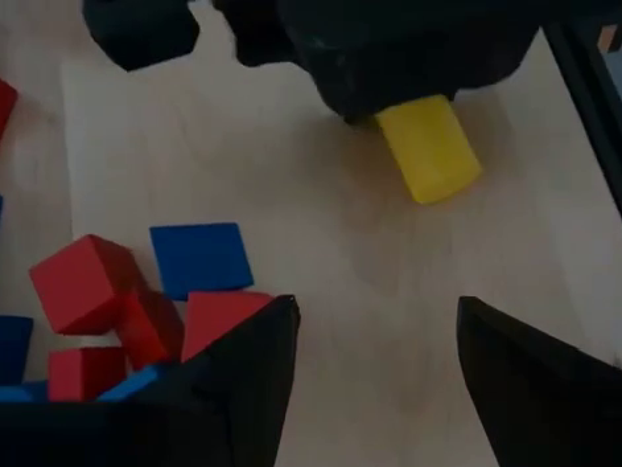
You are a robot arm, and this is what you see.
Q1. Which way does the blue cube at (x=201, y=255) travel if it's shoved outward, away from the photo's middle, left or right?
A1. left

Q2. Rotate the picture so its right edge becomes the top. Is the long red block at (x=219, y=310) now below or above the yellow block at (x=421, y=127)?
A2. below

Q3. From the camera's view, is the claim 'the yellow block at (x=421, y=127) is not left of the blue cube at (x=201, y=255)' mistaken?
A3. no

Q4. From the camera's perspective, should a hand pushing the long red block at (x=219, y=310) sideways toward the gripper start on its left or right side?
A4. left

